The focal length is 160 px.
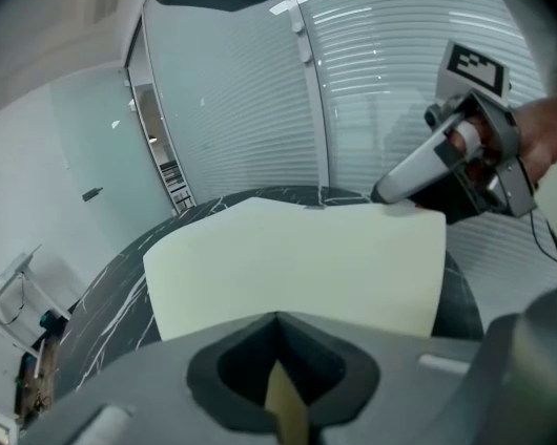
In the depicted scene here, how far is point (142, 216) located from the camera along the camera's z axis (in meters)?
1.50

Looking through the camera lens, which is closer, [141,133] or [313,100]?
[313,100]

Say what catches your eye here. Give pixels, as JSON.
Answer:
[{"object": "cream folder", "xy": [294, 274]}]

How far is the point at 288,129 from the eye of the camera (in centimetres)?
49.5

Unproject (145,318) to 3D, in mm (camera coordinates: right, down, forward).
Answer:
(-195, 140, 164)

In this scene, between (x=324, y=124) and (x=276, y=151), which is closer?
(x=324, y=124)

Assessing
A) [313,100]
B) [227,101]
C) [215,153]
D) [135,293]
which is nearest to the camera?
[135,293]

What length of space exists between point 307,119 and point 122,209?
199.6 cm

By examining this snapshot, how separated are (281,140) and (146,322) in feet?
1.99

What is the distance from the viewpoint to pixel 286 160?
0.56 m

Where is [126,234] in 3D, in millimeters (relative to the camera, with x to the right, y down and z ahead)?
(-1720, 108, 1357)

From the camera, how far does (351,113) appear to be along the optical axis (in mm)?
368

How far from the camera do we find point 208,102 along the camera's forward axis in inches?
23.99

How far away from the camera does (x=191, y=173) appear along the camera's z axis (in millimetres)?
1029

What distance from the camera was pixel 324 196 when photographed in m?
0.43

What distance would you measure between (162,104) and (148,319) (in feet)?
4.39

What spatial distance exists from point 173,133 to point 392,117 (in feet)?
4.04

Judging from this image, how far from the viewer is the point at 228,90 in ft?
1.72
